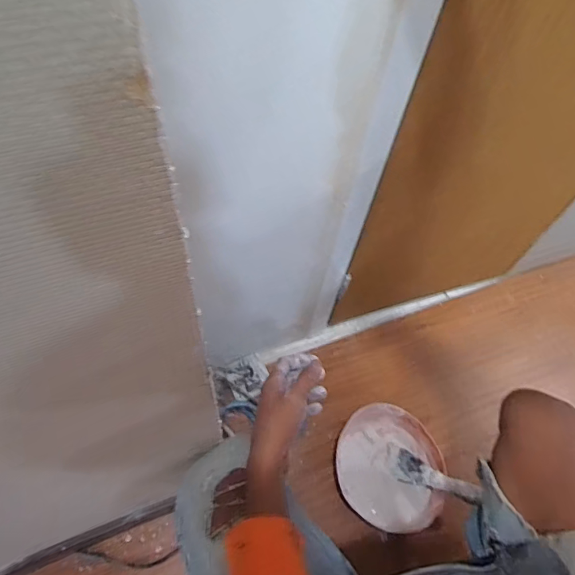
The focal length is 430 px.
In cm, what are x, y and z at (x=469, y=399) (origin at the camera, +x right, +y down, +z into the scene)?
(39.8, 23.9, 99.7)

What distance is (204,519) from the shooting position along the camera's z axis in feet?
1.64

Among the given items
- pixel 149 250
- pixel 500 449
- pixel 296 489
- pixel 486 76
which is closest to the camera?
pixel 149 250

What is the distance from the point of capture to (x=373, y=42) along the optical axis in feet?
1.37

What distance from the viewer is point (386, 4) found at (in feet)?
1.26

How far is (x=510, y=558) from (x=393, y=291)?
0.68m

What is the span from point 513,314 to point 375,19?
91.4 cm

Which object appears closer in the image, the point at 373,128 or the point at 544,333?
the point at 373,128

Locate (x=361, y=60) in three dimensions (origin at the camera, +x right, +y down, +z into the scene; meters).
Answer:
(0.077, -0.237, 0.430)

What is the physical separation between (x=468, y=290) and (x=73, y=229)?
110.7cm

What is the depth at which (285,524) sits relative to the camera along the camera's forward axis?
18.09 inches

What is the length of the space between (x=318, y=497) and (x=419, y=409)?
0.28 metres

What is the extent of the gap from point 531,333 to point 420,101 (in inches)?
31.32

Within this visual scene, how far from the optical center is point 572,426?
2.022ft

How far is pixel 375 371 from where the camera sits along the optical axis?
0.97m

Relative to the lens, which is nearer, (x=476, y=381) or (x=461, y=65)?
(x=461, y=65)

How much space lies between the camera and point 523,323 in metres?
1.10

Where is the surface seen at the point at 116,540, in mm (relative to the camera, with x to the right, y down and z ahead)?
(-300, 435, 782)

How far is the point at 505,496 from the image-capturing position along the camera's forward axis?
601 millimetres

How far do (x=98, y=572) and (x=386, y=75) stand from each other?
0.91 m

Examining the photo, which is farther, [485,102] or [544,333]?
[544,333]

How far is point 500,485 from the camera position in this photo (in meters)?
0.61

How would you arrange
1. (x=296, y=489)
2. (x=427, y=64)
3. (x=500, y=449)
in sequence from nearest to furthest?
(x=427, y=64) < (x=500, y=449) < (x=296, y=489)
